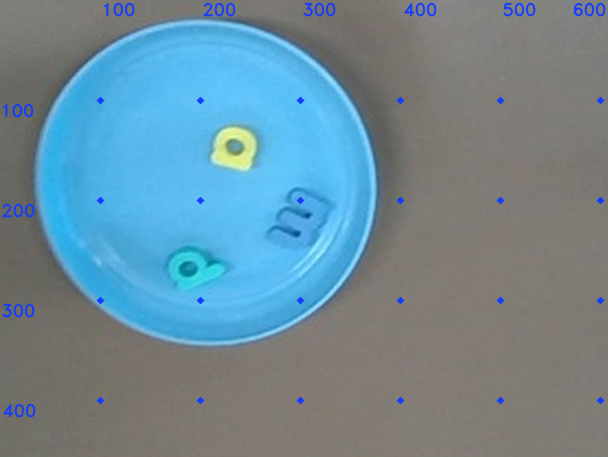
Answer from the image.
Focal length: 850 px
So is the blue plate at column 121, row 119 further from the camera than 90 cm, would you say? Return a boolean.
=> false
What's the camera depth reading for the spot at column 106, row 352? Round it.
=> 56 cm
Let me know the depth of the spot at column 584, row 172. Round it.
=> 52 cm
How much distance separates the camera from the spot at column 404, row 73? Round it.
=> 50 cm
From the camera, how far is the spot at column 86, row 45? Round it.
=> 49 cm
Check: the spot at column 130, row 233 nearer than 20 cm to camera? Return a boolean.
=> false
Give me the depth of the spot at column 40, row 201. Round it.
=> 50 cm
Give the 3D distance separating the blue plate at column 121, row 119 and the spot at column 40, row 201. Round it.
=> 7 cm
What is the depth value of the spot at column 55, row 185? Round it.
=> 50 cm
